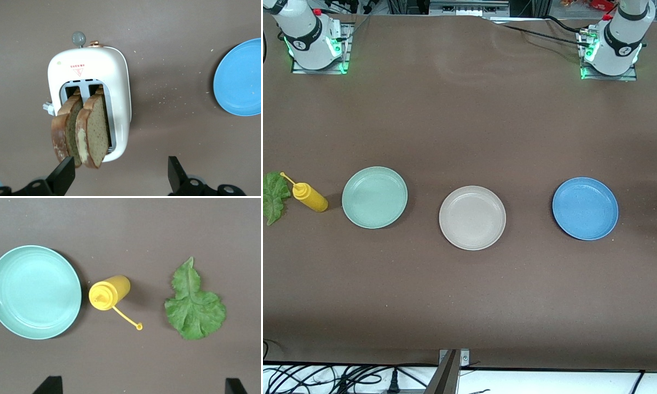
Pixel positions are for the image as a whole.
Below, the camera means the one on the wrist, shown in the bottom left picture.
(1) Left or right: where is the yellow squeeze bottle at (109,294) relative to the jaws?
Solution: left
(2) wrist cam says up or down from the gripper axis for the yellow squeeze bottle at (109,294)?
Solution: up
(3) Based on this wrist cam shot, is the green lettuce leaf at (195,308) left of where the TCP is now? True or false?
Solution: False.
